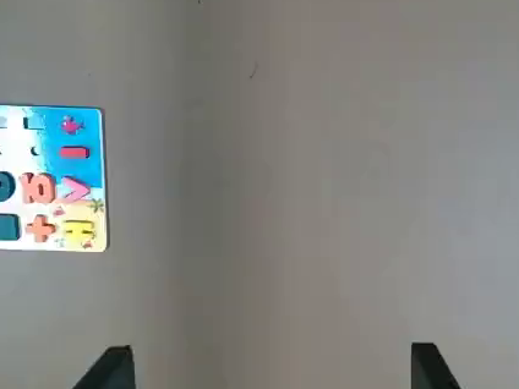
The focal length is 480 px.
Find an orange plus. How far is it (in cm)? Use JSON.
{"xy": [41, 228], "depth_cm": 58.5}
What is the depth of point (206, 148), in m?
0.568
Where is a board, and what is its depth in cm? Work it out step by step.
Pixel: (9, 177)
Edges: (6, 248), (10, 105)
Size in pixels = √((10 − 6)² + (248 − 105)²) = 143 px
True size ≈ 17.9 cm
Depth = focal length × true size / size in pixels = 480 × 17.9 / 143 = 60.1 cm
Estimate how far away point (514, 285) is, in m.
0.590
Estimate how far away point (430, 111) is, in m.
0.555
